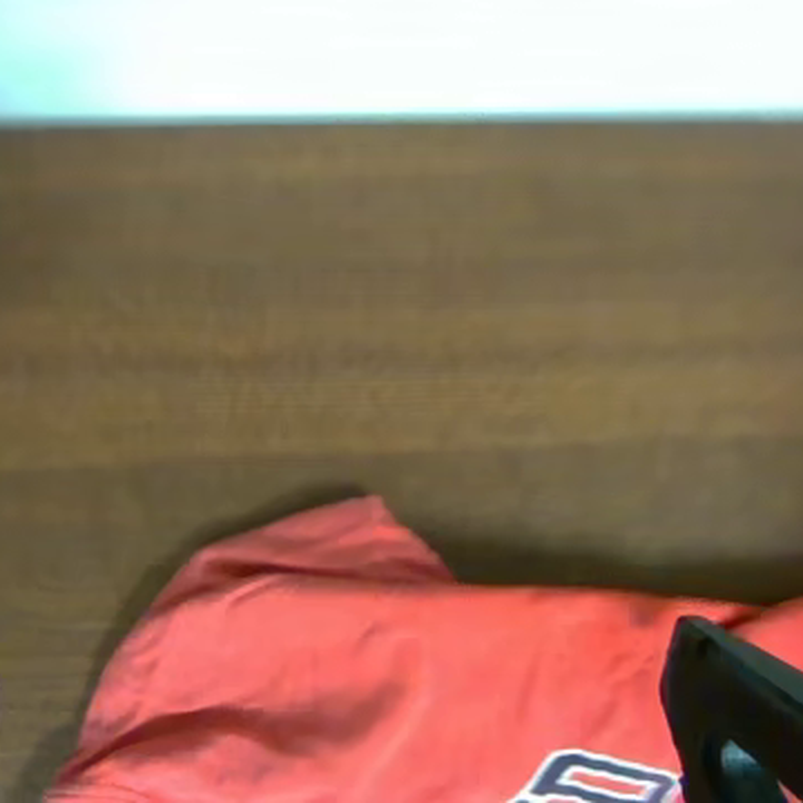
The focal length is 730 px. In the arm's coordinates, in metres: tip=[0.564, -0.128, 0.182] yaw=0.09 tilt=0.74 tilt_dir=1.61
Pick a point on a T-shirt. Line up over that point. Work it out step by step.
T-shirt: at (324, 676)
Going straight down, the gripper lands at: (309, 630)
Error right in the image ≈ 0.006 m
Error up in the image ≈ -0.015 m
Image right, in the arm's axes = (cos(yaw), sin(yaw)) = (cos(0.09), sin(0.09)) = (0.996, 0.090)
Image up, in the arm's axes = (-sin(yaw), cos(yaw)) = (-0.090, 0.996)
Move = error right · image right + error up · image up = 0.006 · (0.996, 0.090) + (-0.015) · (-0.090, 0.996) = (0.007, -0.014) m
Target = tip + move = (0.564, -0.128) + (0.007, -0.014) = (0.571, -0.142) m
Distance to move = √(0.007² + (-0.014)²) = 0.016 m
Lined up to begin with (within 0.02 m)? 0.016 < 0.02, so yes
